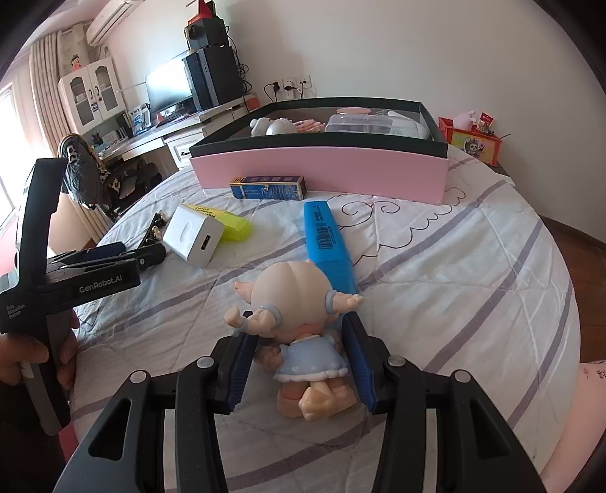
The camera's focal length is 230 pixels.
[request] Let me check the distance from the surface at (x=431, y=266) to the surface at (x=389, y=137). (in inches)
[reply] 4.3 inches
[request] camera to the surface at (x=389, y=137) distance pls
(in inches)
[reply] 6.4 inches
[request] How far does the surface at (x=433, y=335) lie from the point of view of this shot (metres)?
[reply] 0.105 metres
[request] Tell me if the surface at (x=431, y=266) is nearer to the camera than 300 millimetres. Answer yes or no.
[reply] yes
